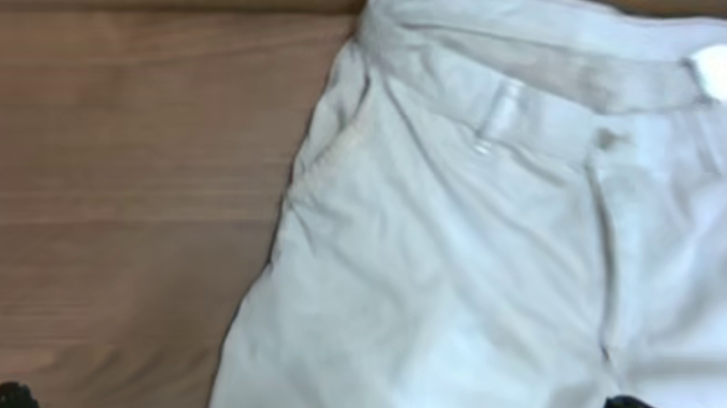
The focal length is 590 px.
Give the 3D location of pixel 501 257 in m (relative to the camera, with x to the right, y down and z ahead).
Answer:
(0.096, 0.038, 0.419)

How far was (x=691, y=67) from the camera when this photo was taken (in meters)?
0.473

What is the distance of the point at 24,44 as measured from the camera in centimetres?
42.9

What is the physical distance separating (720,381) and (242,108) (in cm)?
39.4

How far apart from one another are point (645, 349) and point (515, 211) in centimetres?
13.0

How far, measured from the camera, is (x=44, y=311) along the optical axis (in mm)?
385

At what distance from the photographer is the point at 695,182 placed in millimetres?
459

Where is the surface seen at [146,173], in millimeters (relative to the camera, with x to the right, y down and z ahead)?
(-159, -23, 418)

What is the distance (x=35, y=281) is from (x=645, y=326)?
16.86 inches

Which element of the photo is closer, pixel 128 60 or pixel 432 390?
pixel 432 390

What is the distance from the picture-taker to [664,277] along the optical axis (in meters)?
0.434

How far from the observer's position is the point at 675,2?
506 mm

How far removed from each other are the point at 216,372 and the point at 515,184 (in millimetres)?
250

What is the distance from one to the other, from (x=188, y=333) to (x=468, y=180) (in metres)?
0.226

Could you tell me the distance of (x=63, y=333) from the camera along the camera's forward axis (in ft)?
1.259

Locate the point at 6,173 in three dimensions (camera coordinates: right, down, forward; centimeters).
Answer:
(-25.9, -2.2, 40.4)

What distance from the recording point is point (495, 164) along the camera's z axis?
433 mm

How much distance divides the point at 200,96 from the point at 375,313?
209 millimetres

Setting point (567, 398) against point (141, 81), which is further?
point (141, 81)

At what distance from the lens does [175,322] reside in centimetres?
39.6
